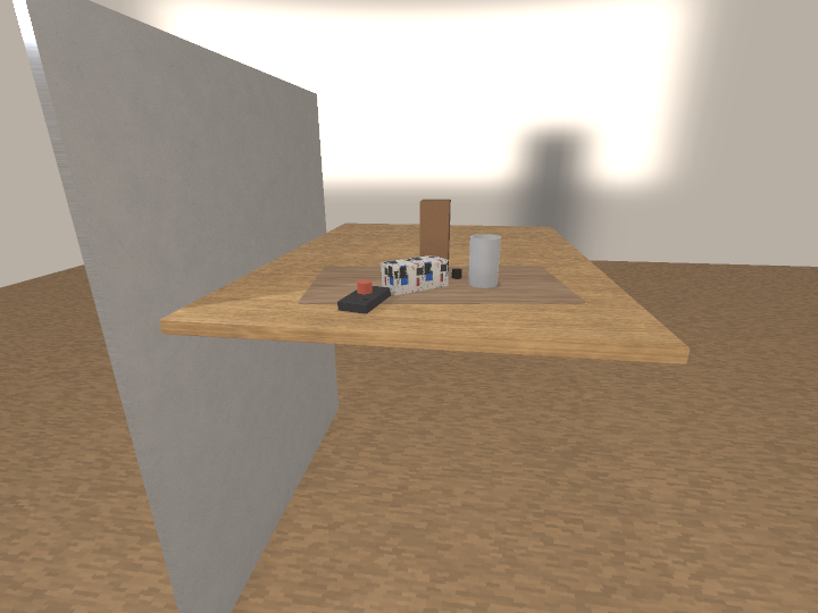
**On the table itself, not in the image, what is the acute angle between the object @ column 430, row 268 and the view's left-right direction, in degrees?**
30

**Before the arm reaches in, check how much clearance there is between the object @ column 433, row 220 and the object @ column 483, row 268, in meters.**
0.051

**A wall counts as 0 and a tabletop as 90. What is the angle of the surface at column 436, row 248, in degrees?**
0

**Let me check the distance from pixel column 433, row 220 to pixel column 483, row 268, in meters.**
0.154

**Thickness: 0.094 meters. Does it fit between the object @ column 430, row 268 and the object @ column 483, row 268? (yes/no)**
No.

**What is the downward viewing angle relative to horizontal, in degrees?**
20

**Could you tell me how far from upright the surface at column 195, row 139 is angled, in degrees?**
0

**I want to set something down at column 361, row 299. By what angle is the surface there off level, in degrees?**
3

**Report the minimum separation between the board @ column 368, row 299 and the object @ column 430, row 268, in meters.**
0.007

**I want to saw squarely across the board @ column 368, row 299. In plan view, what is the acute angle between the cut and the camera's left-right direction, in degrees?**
20

